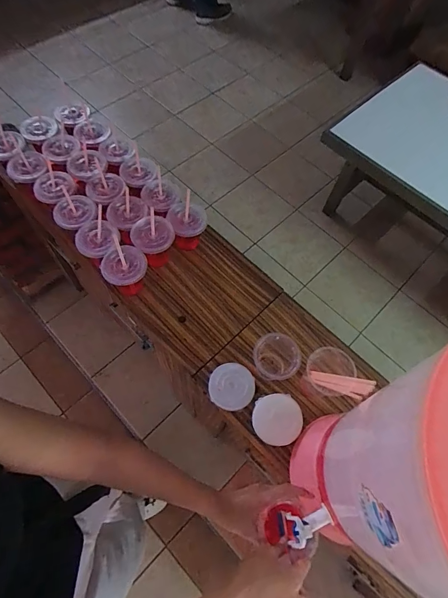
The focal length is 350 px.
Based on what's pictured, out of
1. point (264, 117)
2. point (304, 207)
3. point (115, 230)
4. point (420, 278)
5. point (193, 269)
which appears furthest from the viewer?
point (264, 117)

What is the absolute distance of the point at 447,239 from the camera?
1517 mm

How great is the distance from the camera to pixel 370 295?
148.9cm

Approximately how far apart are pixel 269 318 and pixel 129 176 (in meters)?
0.466

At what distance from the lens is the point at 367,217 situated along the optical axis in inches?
63.46

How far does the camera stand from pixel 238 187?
66.27 inches

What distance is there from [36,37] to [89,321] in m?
1.565

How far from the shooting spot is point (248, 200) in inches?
65.77

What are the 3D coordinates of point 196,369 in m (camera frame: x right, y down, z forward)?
(-0.058, 0.146, 0.737)

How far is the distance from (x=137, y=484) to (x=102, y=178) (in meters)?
0.645

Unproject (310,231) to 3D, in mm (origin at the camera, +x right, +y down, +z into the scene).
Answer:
(394, -308, 1609)

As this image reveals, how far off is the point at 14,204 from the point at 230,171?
3.292 feet

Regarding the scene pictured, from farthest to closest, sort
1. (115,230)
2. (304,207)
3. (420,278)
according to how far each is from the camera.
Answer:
1. (304,207)
2. (420,278)
3. (115,230)

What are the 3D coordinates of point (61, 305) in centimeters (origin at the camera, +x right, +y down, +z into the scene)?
(-62.5, 2.4, 135.1)

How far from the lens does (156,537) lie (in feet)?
3.760

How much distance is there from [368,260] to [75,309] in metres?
1.242

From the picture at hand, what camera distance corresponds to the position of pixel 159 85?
1.795 m

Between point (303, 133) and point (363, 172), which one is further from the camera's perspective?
point (303, 133)

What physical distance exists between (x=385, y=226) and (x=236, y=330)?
113.9 cm

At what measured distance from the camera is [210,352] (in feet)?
2.471

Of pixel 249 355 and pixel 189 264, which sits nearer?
pixel 249 355

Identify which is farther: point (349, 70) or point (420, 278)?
point (349, 70)

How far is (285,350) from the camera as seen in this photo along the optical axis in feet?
2.369
